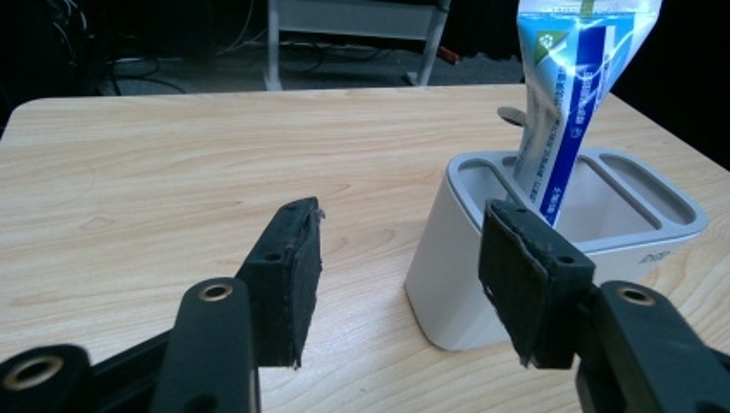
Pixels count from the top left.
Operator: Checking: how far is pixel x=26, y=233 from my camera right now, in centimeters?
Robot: 25.7 centimeters
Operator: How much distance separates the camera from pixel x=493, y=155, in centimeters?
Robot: 22.2 centimeters
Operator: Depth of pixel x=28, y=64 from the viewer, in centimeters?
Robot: 106.4 centimeters
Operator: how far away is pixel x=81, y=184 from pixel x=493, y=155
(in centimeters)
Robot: 31.1 centimeters
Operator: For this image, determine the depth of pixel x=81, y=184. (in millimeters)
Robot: 295 millimeters
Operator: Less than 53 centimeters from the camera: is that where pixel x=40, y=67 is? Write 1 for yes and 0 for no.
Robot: 0
